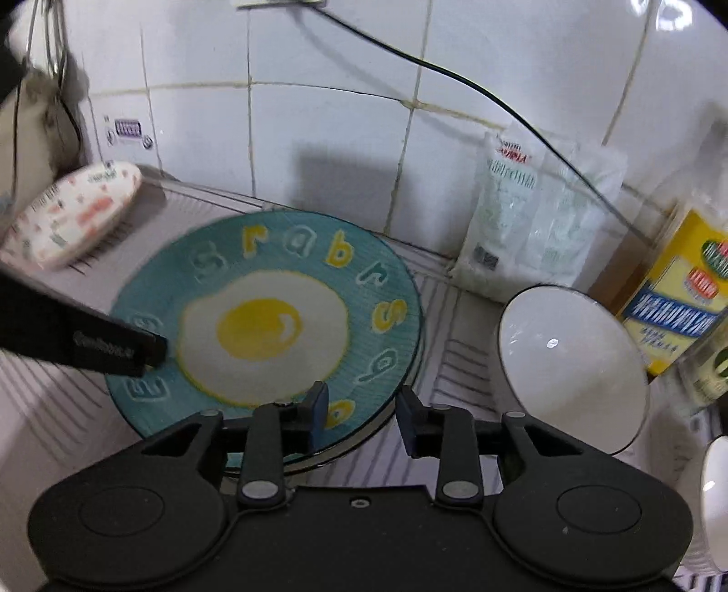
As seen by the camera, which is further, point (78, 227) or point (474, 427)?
point (78, 227)

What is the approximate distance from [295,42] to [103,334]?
24.9cm

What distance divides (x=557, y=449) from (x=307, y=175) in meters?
0.298

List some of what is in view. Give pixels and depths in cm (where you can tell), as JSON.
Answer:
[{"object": "yellow-labelled bottle", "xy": [678, 292]}, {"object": "white plastic bag", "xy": [533, 214], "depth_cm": 19.8}, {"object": "white bowl", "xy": [573, 364], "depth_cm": 20.1}, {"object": "black cable", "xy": [455, 78]}]

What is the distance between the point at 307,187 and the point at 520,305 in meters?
0.221

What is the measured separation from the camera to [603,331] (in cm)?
19.0

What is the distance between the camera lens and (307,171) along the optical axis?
0.965ft

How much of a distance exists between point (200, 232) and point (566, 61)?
0.966 ft

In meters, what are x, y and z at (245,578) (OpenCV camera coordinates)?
(-0.016, 0.038, 0.036)

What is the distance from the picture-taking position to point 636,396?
156 millimetres

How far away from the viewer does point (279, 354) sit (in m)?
0.191

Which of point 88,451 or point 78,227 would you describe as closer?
point 88,451

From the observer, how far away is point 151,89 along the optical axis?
263mm

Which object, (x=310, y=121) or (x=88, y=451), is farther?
(x=310, y=121)

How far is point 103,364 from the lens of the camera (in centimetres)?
10.8

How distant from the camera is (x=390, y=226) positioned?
0.308 m

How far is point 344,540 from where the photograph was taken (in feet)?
0.150

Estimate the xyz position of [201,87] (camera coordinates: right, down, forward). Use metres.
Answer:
(-0.155, -0.226, 0.251)
